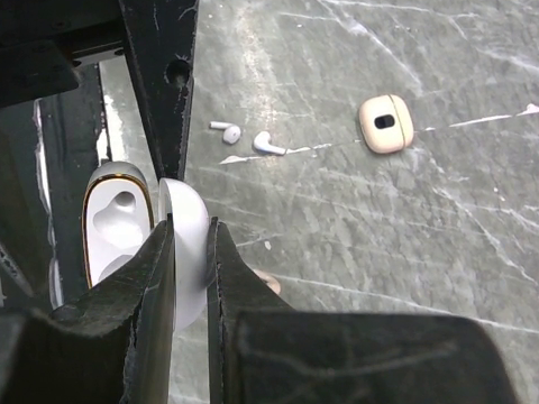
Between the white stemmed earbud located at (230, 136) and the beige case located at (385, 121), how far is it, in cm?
around 14.4 centimeters
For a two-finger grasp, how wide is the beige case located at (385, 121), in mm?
around 45 millimeters
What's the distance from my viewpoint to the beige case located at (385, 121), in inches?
around 16.0 inches
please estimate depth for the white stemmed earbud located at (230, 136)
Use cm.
around 42.2 centimeters
